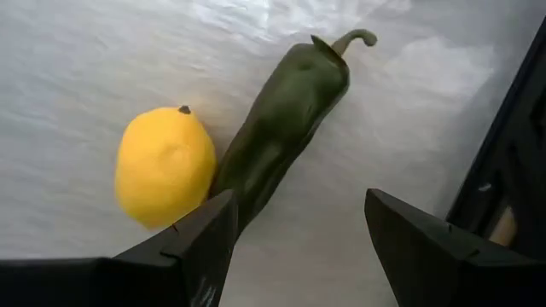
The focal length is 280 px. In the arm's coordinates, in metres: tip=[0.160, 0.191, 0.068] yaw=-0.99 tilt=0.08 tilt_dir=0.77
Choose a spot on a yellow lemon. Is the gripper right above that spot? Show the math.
Yellow lemon: at (165, 166)
Spot straight below the gripper: (298, 166)
Gap right in the image ≈ -0.064 m
Gap up in the image ≈ 0.006 m
Image right, in the arm's axes = (cos(yaw), sin(yaw)) = (cos(-0.99), sin(-0.99)) = (0.549, -0.836)
Image up, in the arm's axes = (-sin(yaw), cos(yaw)) = (0.836, 0.549)
Move = gap right × image right + gap up × image up = -0.064 × (0.549, -0.836) + 0.006 × (0.836, 0.549) = (-0.030, 0.057) m
New position = tip + move = (0.160, 0.191) + (-0.030, 0.057) = (0.130, 0.248) m
Distance to move = √((-0.030)² + 0.057²) = 0.064 m
Lined up (within 0.02 m)? 0.064 ≥ 0.02, so no
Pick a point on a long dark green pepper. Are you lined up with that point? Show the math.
Long dark green pepper: at (281, 128)
Spot straight below the gripper: (298, 166)
Gap right in the image ≈ -0.008 m
Gap up in the image ≈ 0.024 m
Image right, in the arm's axes = (cos(yaw), sin(yaw)) = (cos(-0.99), sin(-0.99)) = (0.549, -0.836)
Image up, in the arm's axes = (-sin(yaw), cos(yaw)) = (0.836, 0.549)
Move = gap right × image right + gap up × image up = -0.008 × (0.549, -0.836) + 0.024 × (0.836, 0.549) = (0.016, 0.020) m
New position = tip + move = (0.160, 0.191) + (0.016, 0.020) = (0.176, 0.211) m
Distance to move = √(0.016² + 0.020²) = 0.026 m
Lined up (within 0.02 m)? 0.026 ≥ 0.02, so no
